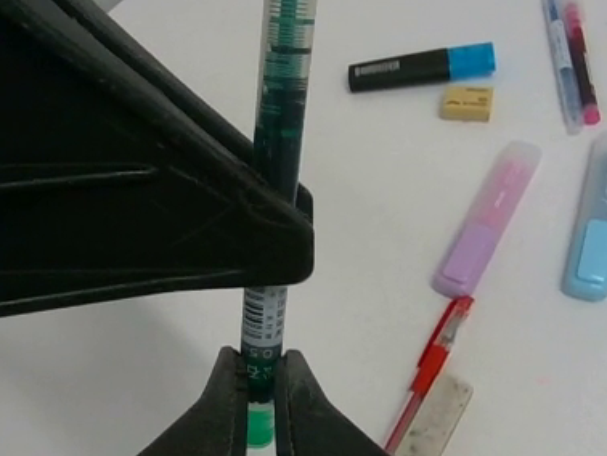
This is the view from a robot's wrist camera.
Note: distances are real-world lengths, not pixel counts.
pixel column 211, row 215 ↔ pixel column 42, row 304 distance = 3.8 cm
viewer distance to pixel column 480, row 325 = 36.7 cm
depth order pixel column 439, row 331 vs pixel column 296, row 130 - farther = pixel column 439, row 331
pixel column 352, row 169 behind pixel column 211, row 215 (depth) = 32.4 cm
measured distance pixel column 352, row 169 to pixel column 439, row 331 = 13.7 cm
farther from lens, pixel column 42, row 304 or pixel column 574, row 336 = pixel column 574, row 336
